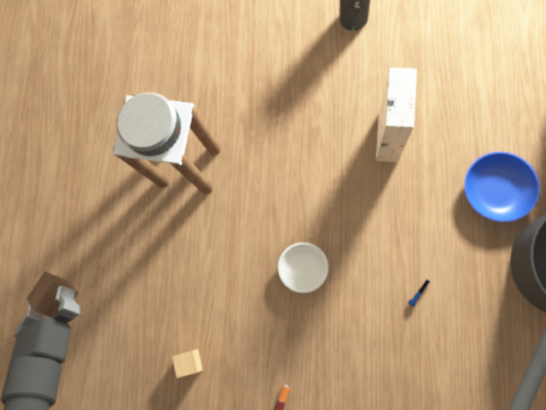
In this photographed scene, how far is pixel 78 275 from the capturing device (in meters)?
0.898

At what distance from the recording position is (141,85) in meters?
0.960

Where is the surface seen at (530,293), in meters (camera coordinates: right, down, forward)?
(0.390, 0.134, 0.771)

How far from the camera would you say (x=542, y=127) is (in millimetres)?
857

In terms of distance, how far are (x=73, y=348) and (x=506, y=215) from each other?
0.755 metres

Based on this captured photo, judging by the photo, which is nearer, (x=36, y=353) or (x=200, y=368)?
(x=36, y=353)

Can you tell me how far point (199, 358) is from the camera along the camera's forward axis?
84.0cm

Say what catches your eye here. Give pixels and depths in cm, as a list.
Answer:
- battery [282,397]: 80.4 cm
- box [396,114]: 71.2 cm

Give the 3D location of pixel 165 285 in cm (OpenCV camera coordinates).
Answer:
(-18.4, 13.9, 87.6)

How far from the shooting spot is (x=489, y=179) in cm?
84.6

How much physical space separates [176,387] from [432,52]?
2.387 ft

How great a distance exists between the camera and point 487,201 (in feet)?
2.753

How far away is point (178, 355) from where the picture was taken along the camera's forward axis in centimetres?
81.6

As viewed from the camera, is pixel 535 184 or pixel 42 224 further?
pixel 42 224

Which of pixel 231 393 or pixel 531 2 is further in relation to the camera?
pixel 531 2

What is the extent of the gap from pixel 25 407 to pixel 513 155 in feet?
2.659

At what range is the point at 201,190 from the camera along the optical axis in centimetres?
86.8

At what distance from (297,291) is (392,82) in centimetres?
35.5
